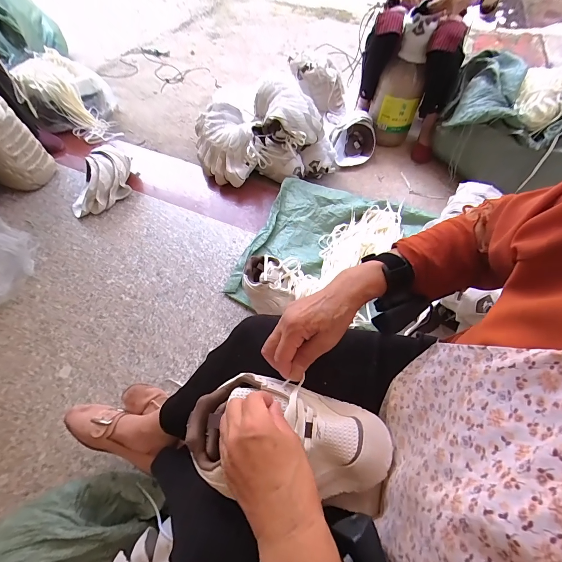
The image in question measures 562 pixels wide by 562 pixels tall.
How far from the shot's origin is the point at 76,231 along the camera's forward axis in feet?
3.511

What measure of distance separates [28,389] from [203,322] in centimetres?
47.5

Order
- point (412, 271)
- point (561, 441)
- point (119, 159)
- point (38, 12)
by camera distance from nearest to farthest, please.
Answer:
point (561, 441)
point (412, 271)
point (119, 159)
point (38, 12)

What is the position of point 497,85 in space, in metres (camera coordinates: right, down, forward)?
(0.777, -0.703, 1.095)

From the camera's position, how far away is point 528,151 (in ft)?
3.360

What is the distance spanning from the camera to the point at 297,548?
21.1cm

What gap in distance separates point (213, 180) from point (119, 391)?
776 millimetres

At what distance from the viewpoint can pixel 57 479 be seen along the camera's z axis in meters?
0.697

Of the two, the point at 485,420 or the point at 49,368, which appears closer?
the point at 485,420

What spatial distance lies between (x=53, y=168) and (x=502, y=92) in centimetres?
171.5

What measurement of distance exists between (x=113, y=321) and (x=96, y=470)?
0.374 meters

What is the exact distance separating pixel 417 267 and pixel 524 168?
1.076 metres

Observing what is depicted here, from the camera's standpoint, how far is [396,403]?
13.48 inches

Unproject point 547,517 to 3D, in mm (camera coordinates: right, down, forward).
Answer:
(126, 112, 144)

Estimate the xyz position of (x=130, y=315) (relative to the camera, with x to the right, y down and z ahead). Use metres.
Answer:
(-0.447, 0.101, 0.904)

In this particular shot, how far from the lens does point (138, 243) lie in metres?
1.038

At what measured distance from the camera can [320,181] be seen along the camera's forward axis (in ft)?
4.114

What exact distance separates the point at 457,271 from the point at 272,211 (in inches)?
31.12

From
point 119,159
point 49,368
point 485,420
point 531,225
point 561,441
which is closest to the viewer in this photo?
point 561,441

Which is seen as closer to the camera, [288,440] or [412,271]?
[288,440]

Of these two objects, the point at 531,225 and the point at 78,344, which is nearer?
the point at 531,225

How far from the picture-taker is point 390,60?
1.272 metres

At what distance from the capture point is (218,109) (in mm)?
1141
